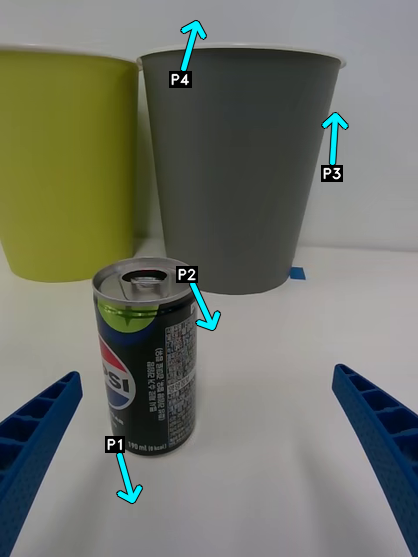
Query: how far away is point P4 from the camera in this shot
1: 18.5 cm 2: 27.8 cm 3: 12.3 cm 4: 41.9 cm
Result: 4
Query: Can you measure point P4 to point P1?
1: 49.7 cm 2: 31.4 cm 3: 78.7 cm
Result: 1
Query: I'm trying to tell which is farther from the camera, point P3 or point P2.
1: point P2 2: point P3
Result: 2
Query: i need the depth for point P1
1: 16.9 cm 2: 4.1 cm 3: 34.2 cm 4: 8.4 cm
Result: 1
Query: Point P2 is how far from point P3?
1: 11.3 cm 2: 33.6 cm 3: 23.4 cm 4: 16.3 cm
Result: 2
